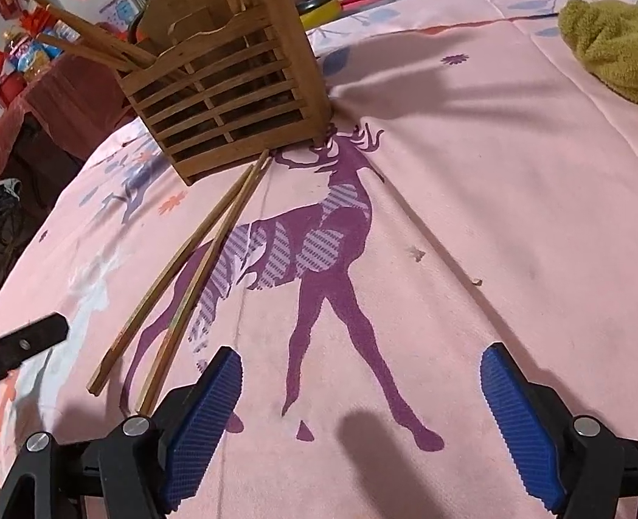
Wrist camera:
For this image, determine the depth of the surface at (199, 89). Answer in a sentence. The surface at (199, 89) sits about 25.6 centimetres away.
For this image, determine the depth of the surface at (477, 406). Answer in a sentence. The surface at (477, 406) sits about 11.7 centimetres away.
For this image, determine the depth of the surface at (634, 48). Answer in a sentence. The surface at (634, 48) sits about 14.0 centimetres away.
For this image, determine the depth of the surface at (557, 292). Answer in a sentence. The surface at (557, 292) sits about 12.8 centimetres away.
